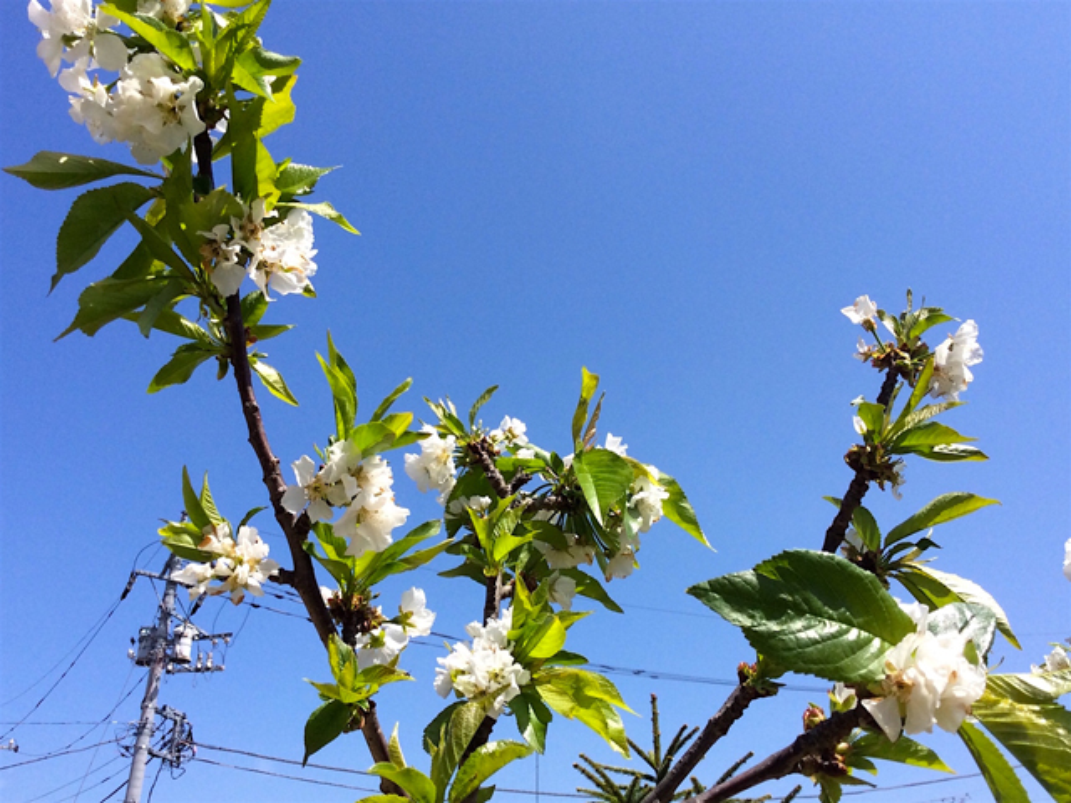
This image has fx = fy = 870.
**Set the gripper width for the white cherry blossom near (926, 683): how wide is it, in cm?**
About 4.5cm.

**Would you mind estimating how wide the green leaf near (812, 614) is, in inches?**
About 1.8in.

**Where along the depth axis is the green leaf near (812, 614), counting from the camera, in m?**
About 0.324m.

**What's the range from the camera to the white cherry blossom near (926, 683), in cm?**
About 30.9cm.

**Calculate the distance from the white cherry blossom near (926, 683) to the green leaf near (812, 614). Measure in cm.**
About 4.4cm.

